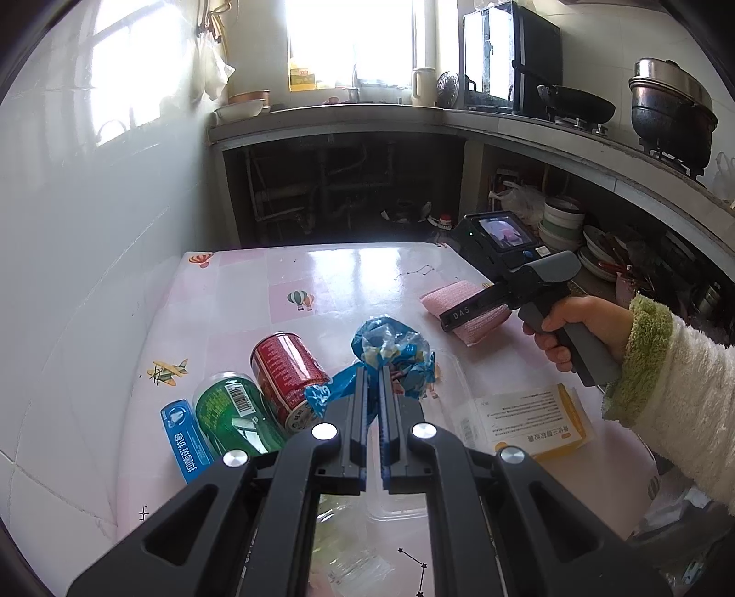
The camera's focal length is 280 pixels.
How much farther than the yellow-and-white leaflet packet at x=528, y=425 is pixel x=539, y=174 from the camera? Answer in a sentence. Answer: Behind the yellow-and-white leaflet packet at x=528, y=425, at a greater camera distance, sits pixel x=539, y=174, by 28.3 inches.
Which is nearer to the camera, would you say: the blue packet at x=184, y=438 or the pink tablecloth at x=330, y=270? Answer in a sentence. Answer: Comparing how far the blue packet at x=184, y=438 and the pink tablecloth at x=330, y=270 are from the camera, the nearer is the blue packet.
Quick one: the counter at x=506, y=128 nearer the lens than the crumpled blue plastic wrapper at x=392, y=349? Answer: No.
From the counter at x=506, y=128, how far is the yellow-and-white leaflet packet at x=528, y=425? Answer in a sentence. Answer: The counter at x=506, y=128 and the yellow-and-white leaflet packet at x=528, y=425 are 32.8 inches apart.
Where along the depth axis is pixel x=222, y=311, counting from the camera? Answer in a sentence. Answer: The scene depth at pixel x=222, y=311 is 15.5 inches.
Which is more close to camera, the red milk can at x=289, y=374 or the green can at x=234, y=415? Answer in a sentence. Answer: Checking the red milk can at x=289, y=374 against the green can at x=234, y=415, the one with less depth is the green can.
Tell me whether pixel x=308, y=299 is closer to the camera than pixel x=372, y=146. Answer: Yes.
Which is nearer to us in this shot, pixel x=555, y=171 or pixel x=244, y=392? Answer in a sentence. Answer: Looking at pixel x=555, y=171 and pixel x=244, y=392, the camera sits closer to pixel x=244, y=392.
